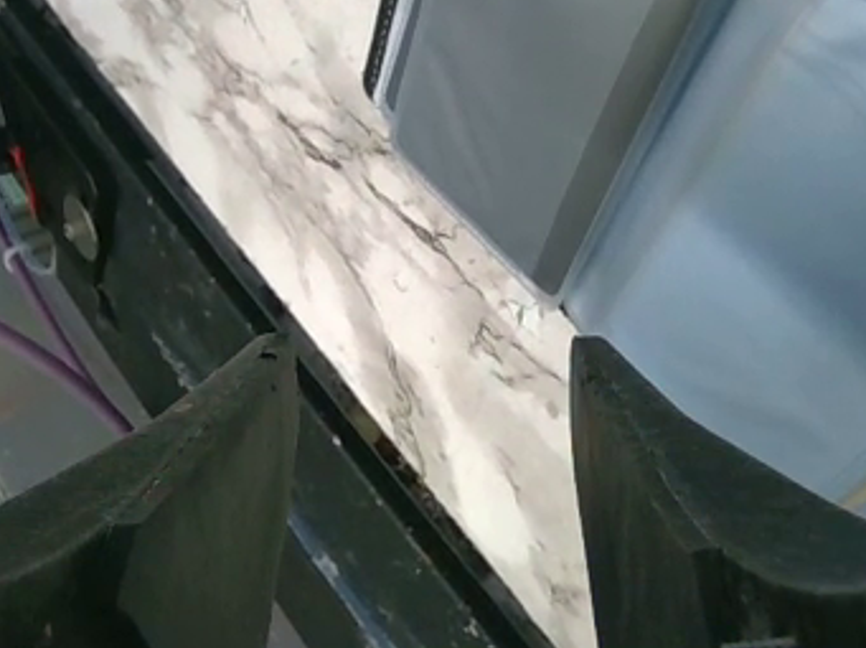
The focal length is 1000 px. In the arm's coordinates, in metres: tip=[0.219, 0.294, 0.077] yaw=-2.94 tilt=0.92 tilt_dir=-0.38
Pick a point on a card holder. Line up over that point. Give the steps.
Card holder: at (864, 229)
Where the gripper would land: (652, 249)
Error right in the picture ≈ 0.039 m
Error up in the picture ≈ 0.017 m
Picture right, in the arm's axes = (cos(yaw), sin(yaw)) = (cos(-2.94), sin(-2.94)) = (-0.980, -0.200)
Picture up, in the arm's axes = (-sin(yaw), cos(yaw)) = (0.200, -0.980)
Move = error right × picture right + error up × picture up = 0.039 × (-0.980, -0.200) + 0.017 × (0.200, -0.980) = (-0.035, -0.024) m
Goal = tip + move = (0.219, 0.294) + (-0.035, -0.024) = (0.184, 0.270) m
Length of the move = √((-0.035)² + (-0.024)²) = 0.042 m
Lined up to begin with (within 0.02 m)? 0.042 ≥ 0.02, so no
